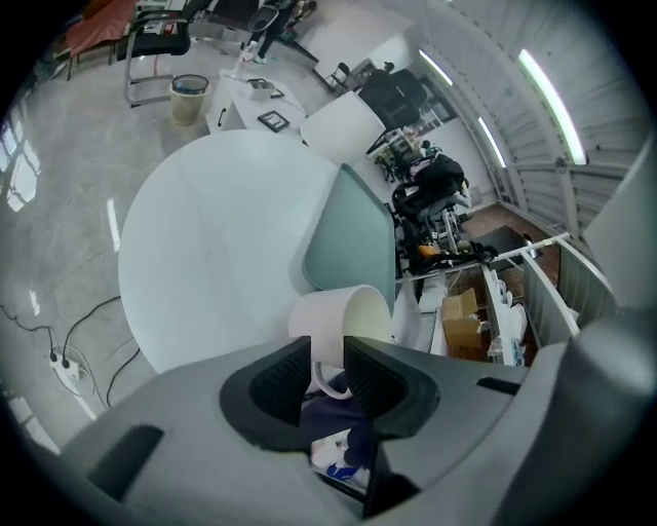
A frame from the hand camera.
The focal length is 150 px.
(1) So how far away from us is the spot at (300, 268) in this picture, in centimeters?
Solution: 21.3 centimeters
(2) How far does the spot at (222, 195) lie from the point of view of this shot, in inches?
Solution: 6.4 inches
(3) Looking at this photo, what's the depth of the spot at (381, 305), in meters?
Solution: 0.155 meters
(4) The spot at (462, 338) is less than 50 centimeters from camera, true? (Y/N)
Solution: N
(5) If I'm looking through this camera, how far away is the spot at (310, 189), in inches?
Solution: 10.6 inches
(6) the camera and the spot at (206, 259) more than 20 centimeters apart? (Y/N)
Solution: N
